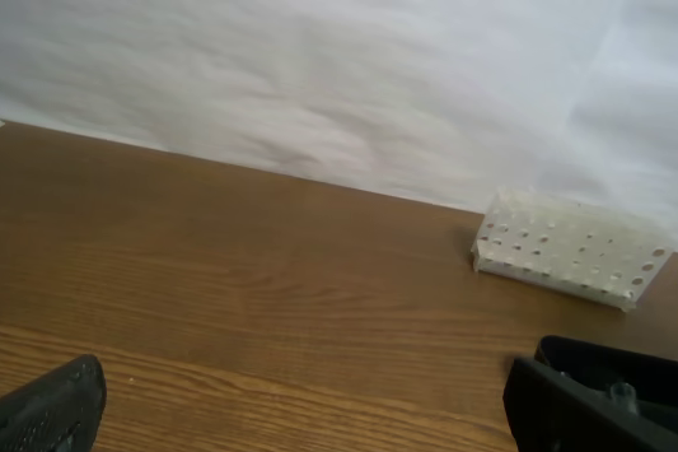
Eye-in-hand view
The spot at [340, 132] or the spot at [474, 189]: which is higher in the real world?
spot at [340, 132]
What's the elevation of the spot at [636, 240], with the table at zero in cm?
8.5
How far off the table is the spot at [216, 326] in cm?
0.0
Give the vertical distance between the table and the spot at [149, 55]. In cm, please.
14.0
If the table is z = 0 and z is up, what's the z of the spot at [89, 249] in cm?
0.0
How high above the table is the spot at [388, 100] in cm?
13.9
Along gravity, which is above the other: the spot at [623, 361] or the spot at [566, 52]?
spot at [566, 52]
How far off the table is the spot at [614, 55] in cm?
24.6
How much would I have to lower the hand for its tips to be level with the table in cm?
17.6
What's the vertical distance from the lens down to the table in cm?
25.5
